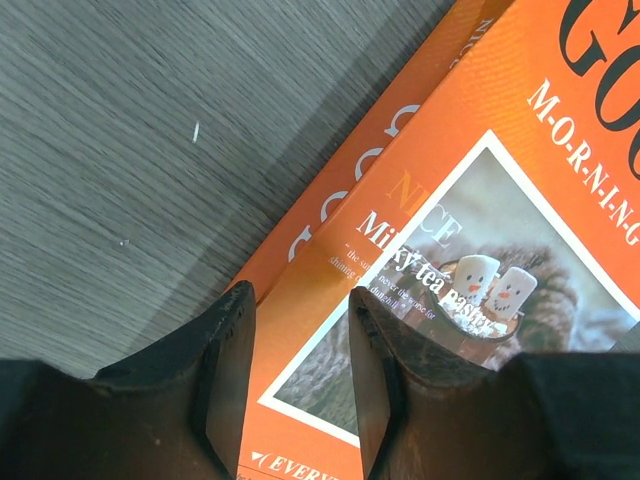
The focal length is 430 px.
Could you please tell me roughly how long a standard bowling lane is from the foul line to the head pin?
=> About 18 metres (60 feet).
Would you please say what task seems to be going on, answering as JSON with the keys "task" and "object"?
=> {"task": "seems to be reaching for or grasping an object", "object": "orange book-like item"}
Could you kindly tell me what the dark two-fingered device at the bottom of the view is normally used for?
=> It is normally used for grasping and holding objects.
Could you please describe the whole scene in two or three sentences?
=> An orange, book-like item with a framed photo and printed lettering on its front rests on a grey surface with a fine grain. Two dark gripper fingers reach in from the bottom of the view, over part of the orange item. A couple of small pale specks are visible on the grey surface.
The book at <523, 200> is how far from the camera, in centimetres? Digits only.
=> 17.5
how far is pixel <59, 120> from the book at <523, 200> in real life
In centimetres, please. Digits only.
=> 17.2
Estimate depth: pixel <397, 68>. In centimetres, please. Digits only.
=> 16.9
